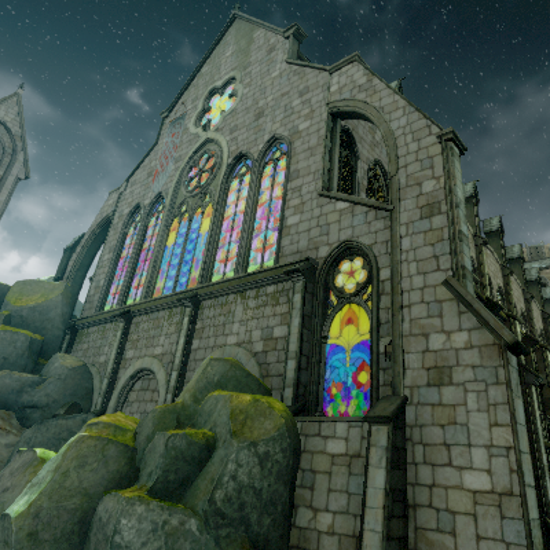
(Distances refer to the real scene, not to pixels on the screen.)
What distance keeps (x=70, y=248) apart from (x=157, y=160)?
8636 mm

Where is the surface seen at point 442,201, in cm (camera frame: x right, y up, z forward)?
(484, 216, 1220)

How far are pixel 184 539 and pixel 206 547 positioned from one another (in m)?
0.47

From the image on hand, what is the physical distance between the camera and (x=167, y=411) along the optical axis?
12.7 metres

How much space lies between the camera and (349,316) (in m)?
16.5

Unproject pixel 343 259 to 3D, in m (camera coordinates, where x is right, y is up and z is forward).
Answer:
(2.29, 0.58, 14.39)

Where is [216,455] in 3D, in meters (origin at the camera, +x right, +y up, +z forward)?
(-1.26, -4.01, 10.53)

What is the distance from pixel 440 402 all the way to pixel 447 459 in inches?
47.6

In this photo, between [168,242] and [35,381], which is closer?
[35,381]

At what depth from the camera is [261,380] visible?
14.3 metres

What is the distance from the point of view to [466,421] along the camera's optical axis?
988 centimetres

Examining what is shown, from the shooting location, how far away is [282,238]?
1657 cm

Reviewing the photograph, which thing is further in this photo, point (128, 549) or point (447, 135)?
point (447, 135)

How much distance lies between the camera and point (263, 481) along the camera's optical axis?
33.1 feet

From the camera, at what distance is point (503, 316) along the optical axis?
68.7ft

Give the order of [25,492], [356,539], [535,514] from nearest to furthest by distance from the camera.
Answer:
1. [535,514]
2. [356,539]
3. [25,492]

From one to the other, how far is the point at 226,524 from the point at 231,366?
185 inches

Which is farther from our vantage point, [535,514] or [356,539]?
[356,539]

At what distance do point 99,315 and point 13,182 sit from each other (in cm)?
1314

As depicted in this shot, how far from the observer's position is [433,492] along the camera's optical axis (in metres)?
9.91

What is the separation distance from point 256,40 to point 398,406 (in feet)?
72.6

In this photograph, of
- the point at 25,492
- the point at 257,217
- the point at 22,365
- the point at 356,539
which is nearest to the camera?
the point at 356,539

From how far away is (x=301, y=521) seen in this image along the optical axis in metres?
11.2
